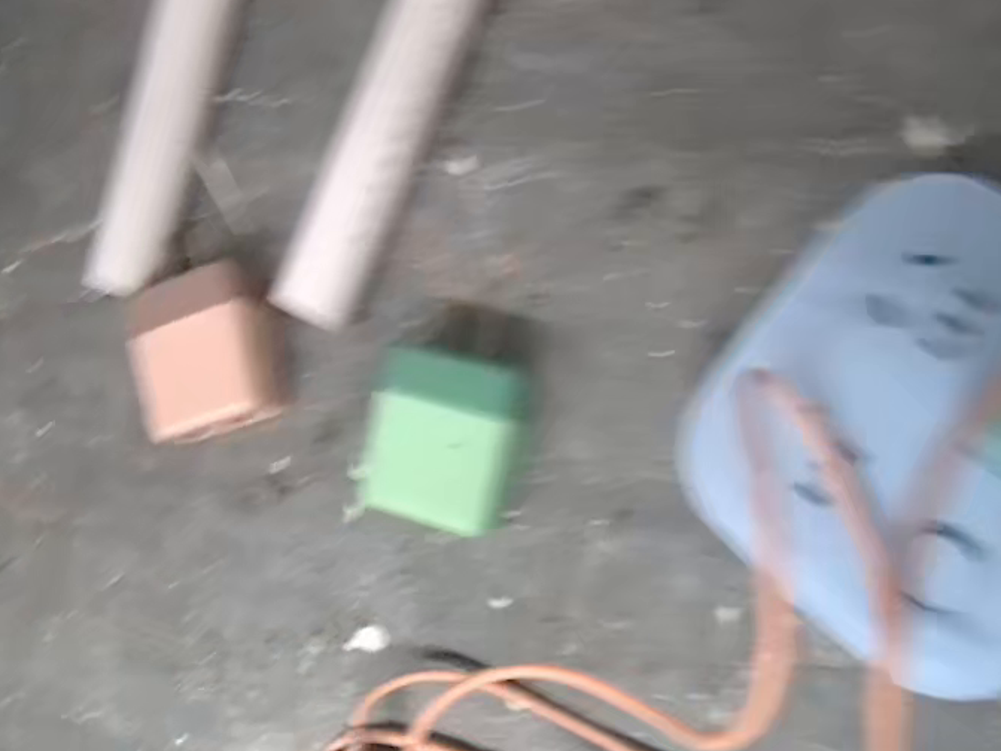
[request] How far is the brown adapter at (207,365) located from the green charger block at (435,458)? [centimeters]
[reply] around 8.0 centimeters
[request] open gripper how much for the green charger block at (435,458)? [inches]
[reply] around 1.7 inches
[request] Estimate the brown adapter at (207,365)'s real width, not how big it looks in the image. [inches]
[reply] around 1.8 inches
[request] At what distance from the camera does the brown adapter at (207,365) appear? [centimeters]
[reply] around 30.8 centimeters
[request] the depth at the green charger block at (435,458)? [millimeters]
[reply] around 280 millimeters
